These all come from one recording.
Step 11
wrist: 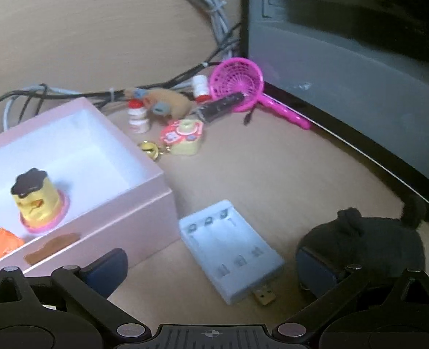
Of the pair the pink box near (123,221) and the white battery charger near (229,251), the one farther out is the white battery charger.
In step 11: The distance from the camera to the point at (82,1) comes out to 293 millimeters.
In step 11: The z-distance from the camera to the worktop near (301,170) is 282 millimeters.
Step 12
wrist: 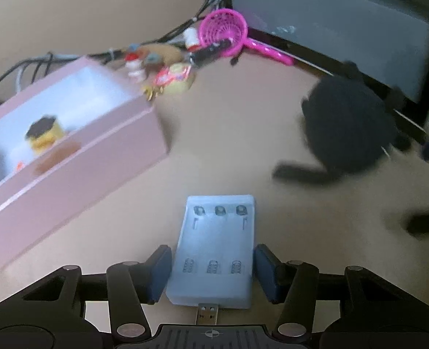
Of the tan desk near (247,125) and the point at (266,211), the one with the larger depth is the tan desk near (247,125).
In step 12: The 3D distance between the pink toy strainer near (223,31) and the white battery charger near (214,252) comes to 382 millimeters.
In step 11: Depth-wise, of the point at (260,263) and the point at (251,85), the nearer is the point at (260,263).
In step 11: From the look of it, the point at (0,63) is 271 millimeters from the camera.
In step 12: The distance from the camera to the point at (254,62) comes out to 373 millimeters.
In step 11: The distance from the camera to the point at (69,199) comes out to 247 millimeters.
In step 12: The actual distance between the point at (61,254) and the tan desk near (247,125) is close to 208 millimeters.
